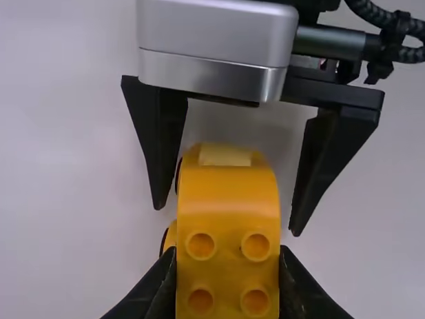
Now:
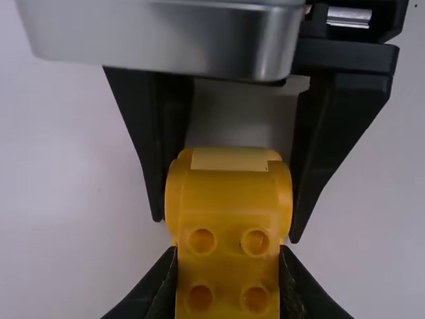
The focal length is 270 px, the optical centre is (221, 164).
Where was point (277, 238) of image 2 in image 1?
moved
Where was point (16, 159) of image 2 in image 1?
[78, 143]
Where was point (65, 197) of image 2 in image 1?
[112, 172]
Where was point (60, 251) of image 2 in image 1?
[106, 211]
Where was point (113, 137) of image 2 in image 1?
hidden
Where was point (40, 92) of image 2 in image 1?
[99, 97]
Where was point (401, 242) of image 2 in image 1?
[358, 219]
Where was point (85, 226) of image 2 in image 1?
[126, 194]
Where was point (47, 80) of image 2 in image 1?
[104, 89]
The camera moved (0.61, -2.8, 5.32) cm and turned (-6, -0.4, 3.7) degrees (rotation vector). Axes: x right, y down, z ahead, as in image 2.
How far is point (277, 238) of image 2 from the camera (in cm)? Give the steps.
In image 1: it moved, so can't triangulate
Depth ≈ 8.4 cm
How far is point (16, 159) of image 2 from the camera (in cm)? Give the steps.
In image 1: (78, 143)
Lens distortion: small
Corrected for the turn = (78, 143) rotated by (6, 0.4, -3.7) degrees = (77, 124)
Parallax in x = 77 - 16 = 61 px
Pixels from centre = 77 - 221 = -144 px
Depth = (focal length * move right - pixels from centre * move ahead) / parallax = (270 * 0.61 - (-144) * 5.32) / 61 = (164.7 - (-766.08)) / 61 = 930.78 / 61 = 15.3 cm
